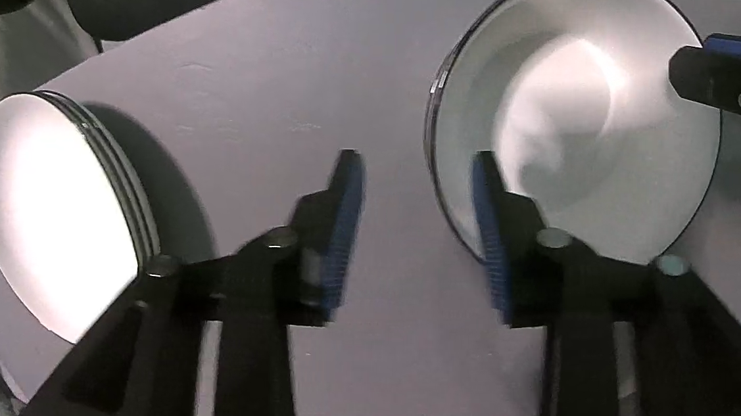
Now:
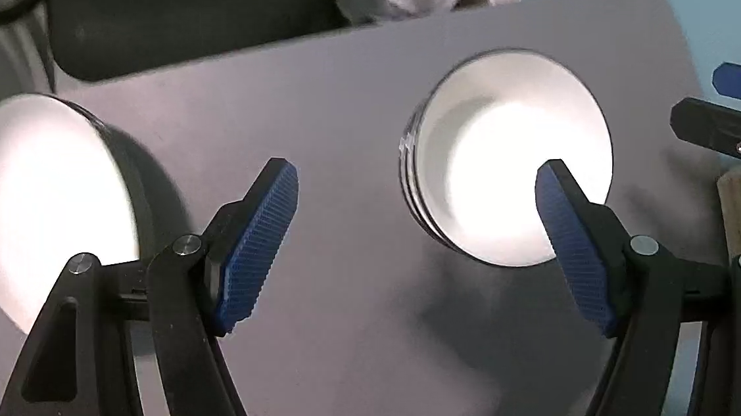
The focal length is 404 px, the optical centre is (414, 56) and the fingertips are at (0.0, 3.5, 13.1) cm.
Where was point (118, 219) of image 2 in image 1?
[111, 209]
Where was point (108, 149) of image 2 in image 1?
[89, 141]
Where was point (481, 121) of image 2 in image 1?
[540, 57]
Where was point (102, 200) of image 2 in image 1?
[95, 192]
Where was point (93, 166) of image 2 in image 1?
[86, 154]
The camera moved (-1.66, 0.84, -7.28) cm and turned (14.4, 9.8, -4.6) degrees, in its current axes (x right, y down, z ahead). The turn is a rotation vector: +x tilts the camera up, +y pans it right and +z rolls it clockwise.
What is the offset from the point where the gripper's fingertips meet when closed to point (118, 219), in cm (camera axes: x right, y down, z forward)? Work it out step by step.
In image 1: (111, 209)
Lens distortion: large, but it mostly cancels out here
Without the rotation = (111, 209) rotated by (-14.4, -9.8, 4.6) degrees = (-98, 346)
Parallax in x = -98 - 118 = -216 px
Pixels from centre = -98 - 414 = -512 px
Depth = (focal length · move right - pixels from centre · move ahead) / parallax = (404 · (-1.66) - (-512) · (-7.28)) / (-216) = (-670.64 - 3727.36) / (-216) = -4398 / (-216) = 20.4 cm
Right of the camera ≈ -20.2 cm
Down from the camera ≈ 11.1 cm
From the fingertips = (right, down, depth) - fingertips = (-20.2, 11.1, 20.4) - (0.0, 3.5, 13.1) = (-20.2, 7.6, 7.3) cm
Between the fingers? no
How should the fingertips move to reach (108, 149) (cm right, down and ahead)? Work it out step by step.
In image 1: (89, 141)
Lens distortion: too large to triangulate
Depth by eye ≈ 18.6 cm
Right of the camera ≈ -18.3 cm
Down from the camera ≈ 5.6 cm
From the fingertips = (right, down, depth) - fingertips = (-18.3, 5.6, 18.6) - (0.0, 3.5, 13.1) = (-18.3, 2.1, 5.5) cm
Between the fingers? no
